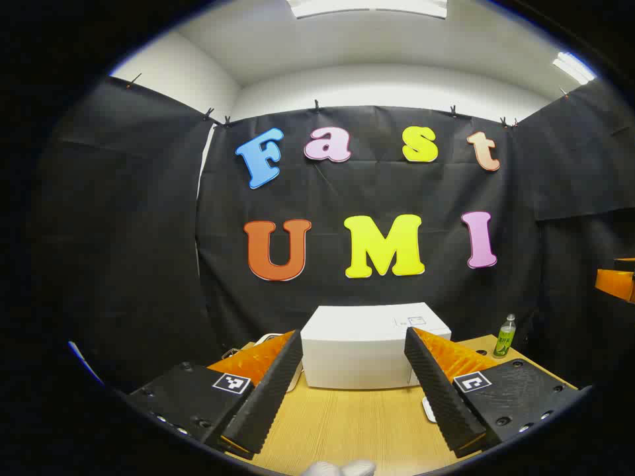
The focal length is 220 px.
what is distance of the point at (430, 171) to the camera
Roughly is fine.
838 mm
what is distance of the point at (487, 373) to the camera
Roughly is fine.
50 mm
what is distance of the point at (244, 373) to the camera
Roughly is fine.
85 mm
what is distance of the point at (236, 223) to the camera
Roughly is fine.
926 mm
